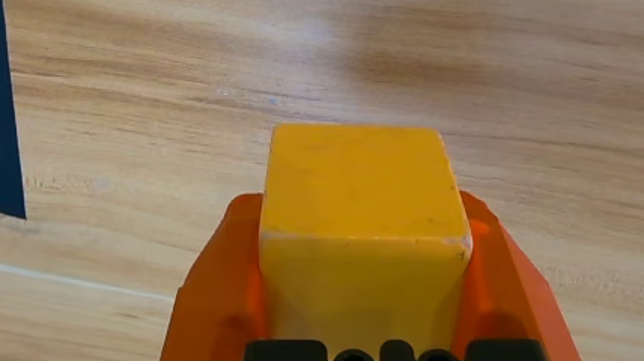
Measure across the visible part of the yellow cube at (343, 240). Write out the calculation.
True size ≈ 4.1 cm
Edges: (261, 240), (471, 240)
Apparent size = 471 - 261 = 210 px
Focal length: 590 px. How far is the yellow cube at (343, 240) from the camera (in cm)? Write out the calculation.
Depth = focal length · true size / apparent size = 590 · 4.1 / 210 = 11.5 cm
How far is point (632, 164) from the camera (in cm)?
21.1
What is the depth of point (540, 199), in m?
0.22
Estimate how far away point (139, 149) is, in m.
0.24
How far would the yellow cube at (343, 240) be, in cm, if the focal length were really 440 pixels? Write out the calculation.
Depth = focal length · true size / apparent size = 440 · 4.1 / 210 = 8.6 cm
